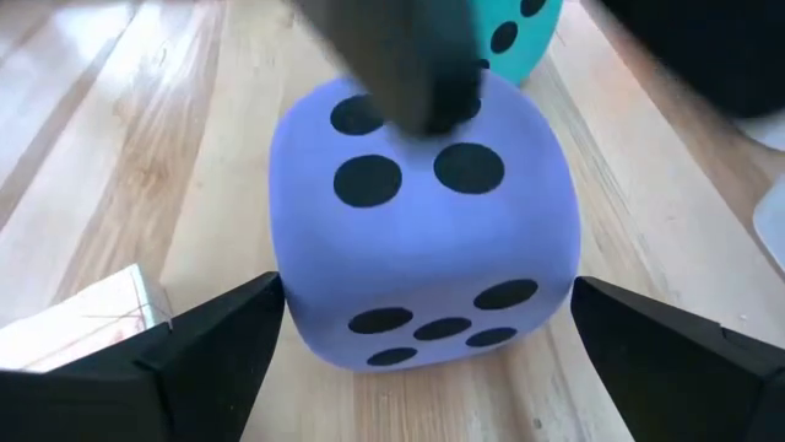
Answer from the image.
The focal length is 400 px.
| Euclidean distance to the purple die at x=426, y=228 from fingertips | 2.0 cm |
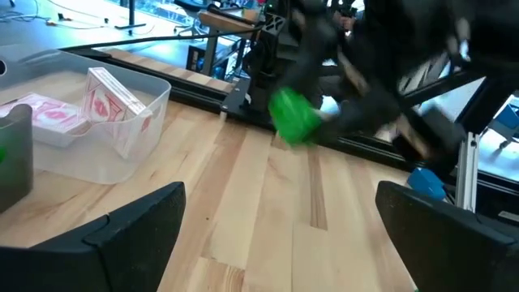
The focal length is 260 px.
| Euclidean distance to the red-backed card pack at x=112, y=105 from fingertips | 27.2 cm |
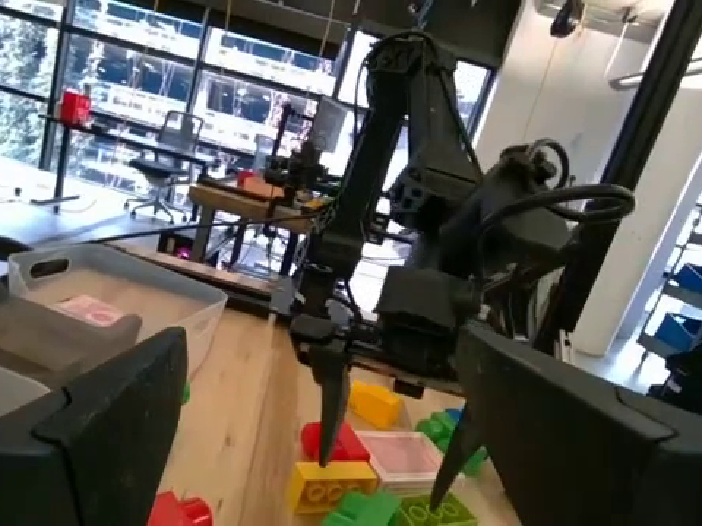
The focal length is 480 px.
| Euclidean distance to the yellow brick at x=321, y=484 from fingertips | 27.9 cm |
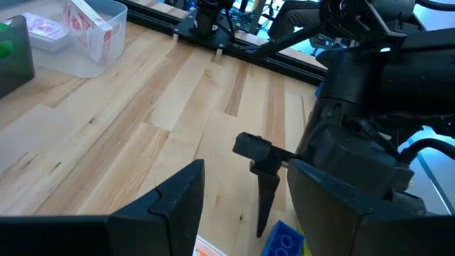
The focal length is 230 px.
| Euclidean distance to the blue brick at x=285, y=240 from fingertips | 17.4 cm |
